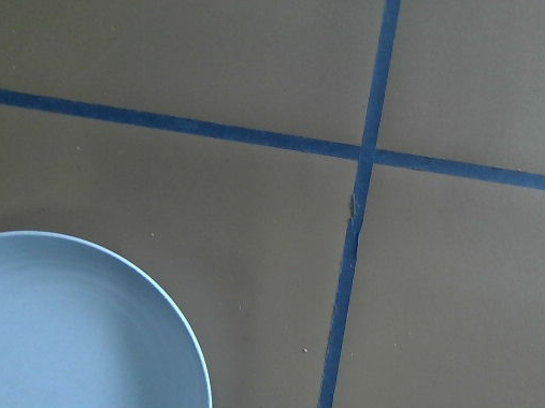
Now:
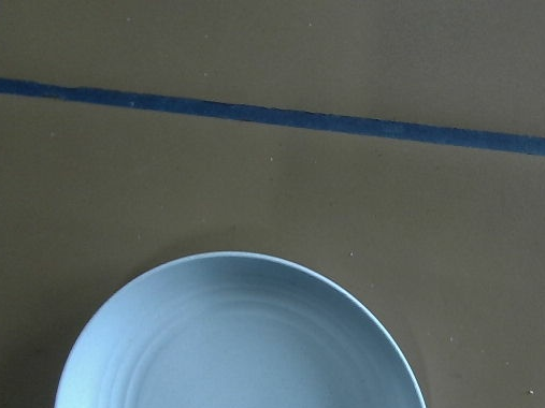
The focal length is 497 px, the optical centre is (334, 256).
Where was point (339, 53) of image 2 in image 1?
[139, 54]
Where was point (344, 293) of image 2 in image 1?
[138, 269]
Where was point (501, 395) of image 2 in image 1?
[282, 354]
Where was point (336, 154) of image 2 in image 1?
[139, 145]
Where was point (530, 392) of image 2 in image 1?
[305, 350]
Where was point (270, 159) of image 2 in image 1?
[77, 147]
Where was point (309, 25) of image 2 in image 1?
[112, 27]
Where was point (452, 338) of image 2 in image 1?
[241, 307]
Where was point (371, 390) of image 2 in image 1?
[169, 353]
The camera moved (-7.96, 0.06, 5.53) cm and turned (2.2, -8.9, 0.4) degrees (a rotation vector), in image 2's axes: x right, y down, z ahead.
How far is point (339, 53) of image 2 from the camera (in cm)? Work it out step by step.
In image 1: (139, 54)
Lens distortion: small
With the camera's turn undone = (139, 54) rotated by (-2.2, 8.9, -0.4) degrees = (224, 86)
Parallax in x = 224 - 339 = -115 px
Pixels from centre = 224 - 334 = -110 px
Depth = (focal length * move right - pixels from centre * move ahead) / parallax = (497 * (-7.96) - (-110) * 5.53) / (-115) = (-3956.12 - (-608.3)) / (-115) = -3347.82 / (-115) = 29.1 cm
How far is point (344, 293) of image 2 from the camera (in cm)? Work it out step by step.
In image 1: (138, 269)
Lens distortion: small
With the camera's turn undone = (138, 269) rotated by (-2.2, 8.9, -0.4) degrees = (223, 288)
Parallax in x = 223 - 344 = -121 px
Pixels from centre = 223 - 334 = -111 px
Depth = (focal length * move right - pixels from centre * move ahead) / parallax = (497 * (-7.96) - (-111) * 5.53) / (-121) = (-3956.12 - (-613.83)) / (-121) = -3342.29 / (-121) = 27.6 cm
